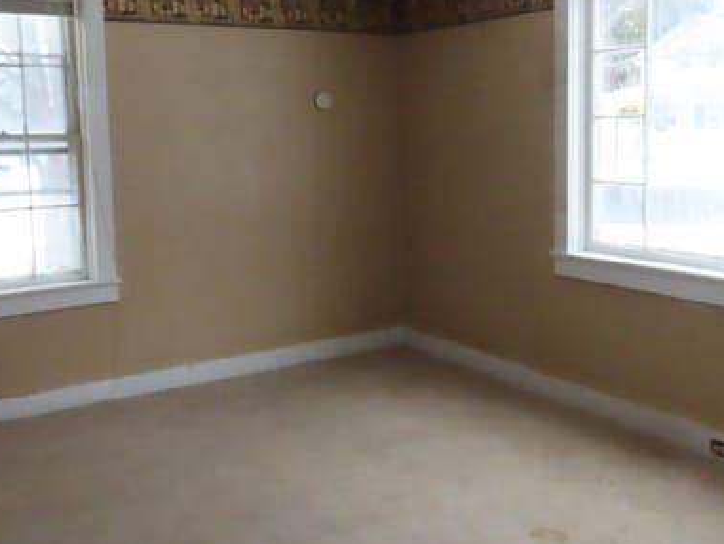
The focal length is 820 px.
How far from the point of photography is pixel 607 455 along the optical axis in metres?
3.45

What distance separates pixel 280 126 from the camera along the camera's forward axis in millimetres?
4568

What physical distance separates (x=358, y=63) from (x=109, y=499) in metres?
2.78

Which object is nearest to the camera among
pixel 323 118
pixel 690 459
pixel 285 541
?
pixel 285 541

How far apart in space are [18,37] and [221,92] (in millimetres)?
1025

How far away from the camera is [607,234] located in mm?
3863

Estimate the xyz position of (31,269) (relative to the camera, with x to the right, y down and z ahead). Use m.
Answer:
(-1.63, -0.02, 4.08)

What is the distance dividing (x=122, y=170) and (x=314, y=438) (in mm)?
1649

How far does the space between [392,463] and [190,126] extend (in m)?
2.03

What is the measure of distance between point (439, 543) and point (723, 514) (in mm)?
1009

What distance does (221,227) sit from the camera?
176 inches

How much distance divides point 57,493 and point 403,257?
256 centimetres

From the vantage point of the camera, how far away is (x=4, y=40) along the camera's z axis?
12.6 feet

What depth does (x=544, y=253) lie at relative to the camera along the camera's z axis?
4.09 m

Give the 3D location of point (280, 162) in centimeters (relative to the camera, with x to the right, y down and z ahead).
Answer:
(-46, -62, 460)

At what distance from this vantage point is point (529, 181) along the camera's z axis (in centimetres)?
412

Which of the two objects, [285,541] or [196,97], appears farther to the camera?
[196,97]

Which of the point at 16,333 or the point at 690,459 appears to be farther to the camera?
the point at 16,333

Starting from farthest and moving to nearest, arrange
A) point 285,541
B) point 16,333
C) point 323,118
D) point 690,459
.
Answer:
point 323,118
point 16,333
point 690,459
point 285,541

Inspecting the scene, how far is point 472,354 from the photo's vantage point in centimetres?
467

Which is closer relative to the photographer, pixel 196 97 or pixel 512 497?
pixel 512 497

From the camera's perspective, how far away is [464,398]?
419cm

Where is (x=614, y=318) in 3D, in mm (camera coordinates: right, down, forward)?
(1151, 208, 3769)
